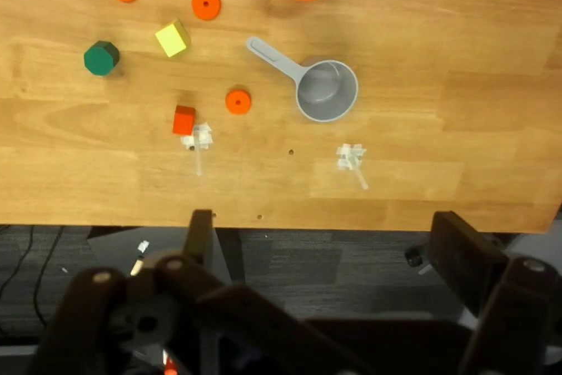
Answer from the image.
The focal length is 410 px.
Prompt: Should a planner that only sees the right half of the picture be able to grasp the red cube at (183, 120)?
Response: No

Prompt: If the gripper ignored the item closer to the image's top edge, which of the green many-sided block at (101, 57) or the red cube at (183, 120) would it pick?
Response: The red cube

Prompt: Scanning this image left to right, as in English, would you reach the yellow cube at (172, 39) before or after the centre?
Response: Before

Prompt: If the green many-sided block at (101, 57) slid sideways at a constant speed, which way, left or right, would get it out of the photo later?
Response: Right

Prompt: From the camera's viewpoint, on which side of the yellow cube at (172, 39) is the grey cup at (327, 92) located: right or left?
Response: Right

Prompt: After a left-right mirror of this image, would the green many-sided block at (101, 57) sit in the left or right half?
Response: Right

